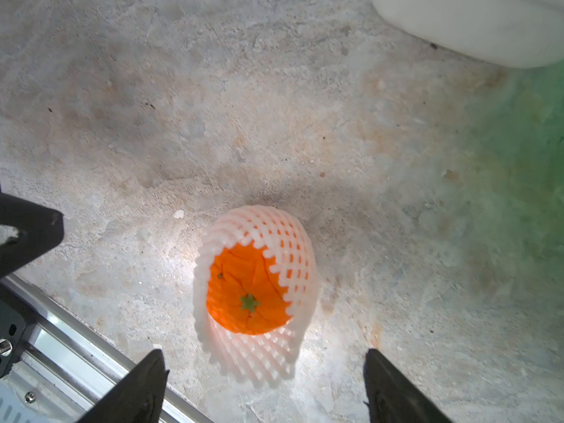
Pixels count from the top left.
range to pixel (277, 205) (centimeters) = 18.9
depth reading for pixel (455, 73) (centimeters) = 18.0
depth at pixel (164, 112) (centimeters) = 19.1
pixel (171, 102) camera distance (centimeters) = 19.0
pixel (131, 22) depth (from camera) (centimeters) = 18.9
estimated depth of pixel (165, 41) (centimeters) = 18.8
pixel (448, 342) depth (centimeters) = 18.4
